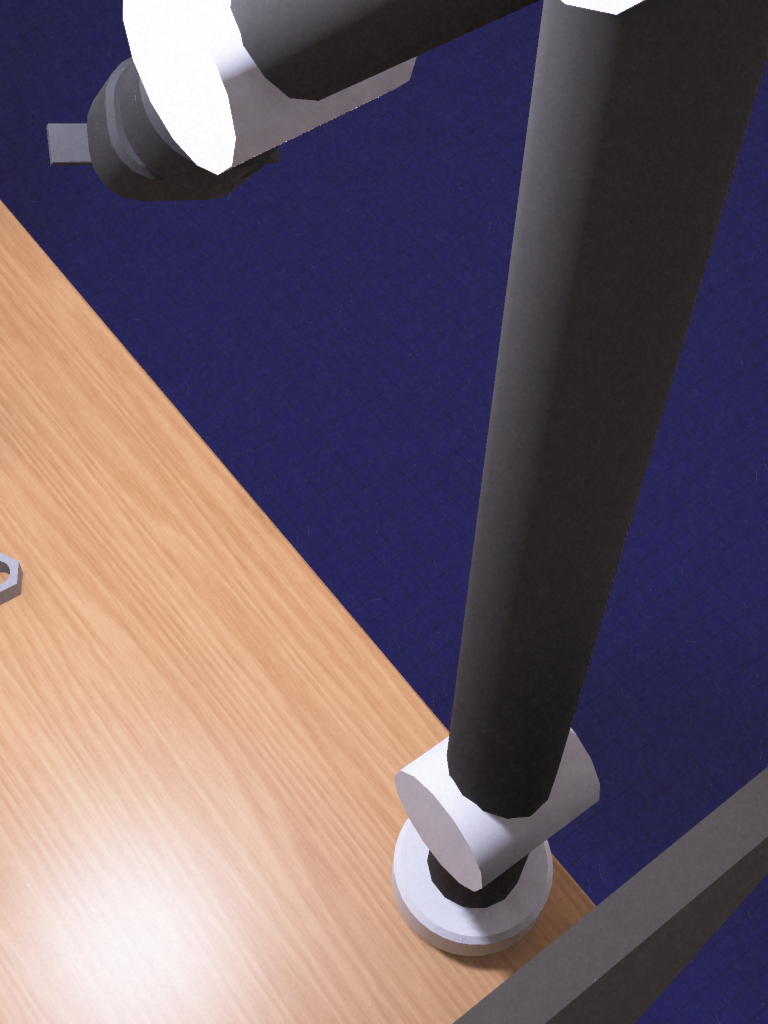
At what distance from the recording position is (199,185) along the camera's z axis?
0.640 metres

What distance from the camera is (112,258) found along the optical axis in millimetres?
2427

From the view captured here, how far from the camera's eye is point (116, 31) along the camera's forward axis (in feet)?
8.990

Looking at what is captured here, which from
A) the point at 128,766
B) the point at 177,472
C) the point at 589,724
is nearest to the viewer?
the point at 128,766

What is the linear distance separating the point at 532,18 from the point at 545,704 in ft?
8.023

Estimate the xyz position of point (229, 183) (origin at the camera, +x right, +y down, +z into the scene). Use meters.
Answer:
(-0.072, -0.153, 0.650)

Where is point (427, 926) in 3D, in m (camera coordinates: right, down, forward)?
(0.027, 0.260, 0.876)

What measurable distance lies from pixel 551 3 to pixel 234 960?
0.692 m

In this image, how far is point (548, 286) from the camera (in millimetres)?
419

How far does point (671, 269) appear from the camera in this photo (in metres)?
0.404

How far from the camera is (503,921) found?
0.876m

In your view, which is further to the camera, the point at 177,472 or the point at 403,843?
the point at 177,472

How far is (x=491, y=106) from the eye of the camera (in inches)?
105.20

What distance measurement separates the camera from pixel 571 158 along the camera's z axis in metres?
0.377

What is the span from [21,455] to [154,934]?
393mm

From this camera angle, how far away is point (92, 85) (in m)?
2.656

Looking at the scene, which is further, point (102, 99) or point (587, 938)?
point (102, 99)

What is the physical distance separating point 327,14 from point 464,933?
605 millimetres

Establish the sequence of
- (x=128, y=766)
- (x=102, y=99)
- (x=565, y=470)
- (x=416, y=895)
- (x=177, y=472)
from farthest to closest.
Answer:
(x=177, y=472) > (x=128, y=766) > (x=416, y=895) > (x=102, y=99) > (x=565, y=470)

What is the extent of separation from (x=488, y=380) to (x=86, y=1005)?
5.191ft

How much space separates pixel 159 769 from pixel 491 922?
0.249 metres

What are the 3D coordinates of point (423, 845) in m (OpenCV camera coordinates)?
(0.025, 0.215, 0.900)

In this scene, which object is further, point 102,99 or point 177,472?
point 177,472
